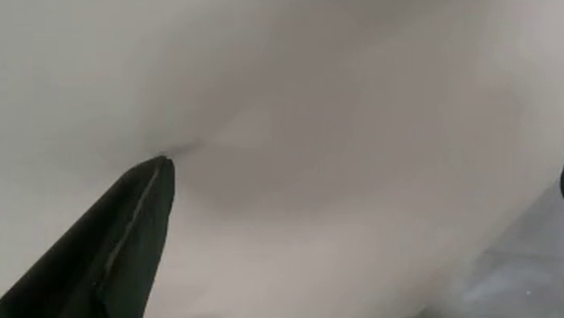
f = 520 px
sensor-to-point at (526, 307) distance: 59.5 centimetres
lens-to-point at (500, 309) distance: 61.2 centimetres
depth reading for the point at (508, 292): 61.1 centimetres
depth to the point at (462, 306): 63.9 centimetres
